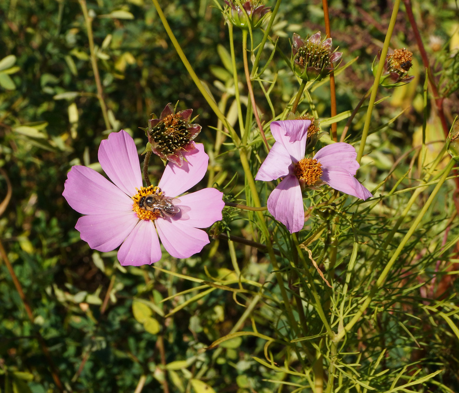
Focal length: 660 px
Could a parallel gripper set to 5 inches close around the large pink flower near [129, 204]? yep
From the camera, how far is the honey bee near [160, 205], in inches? 10.0
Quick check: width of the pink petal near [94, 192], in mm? 16
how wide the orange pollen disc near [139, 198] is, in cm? 1.3
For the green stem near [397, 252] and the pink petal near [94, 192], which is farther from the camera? pink petal
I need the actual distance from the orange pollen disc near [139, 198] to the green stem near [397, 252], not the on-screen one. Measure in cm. 10.6
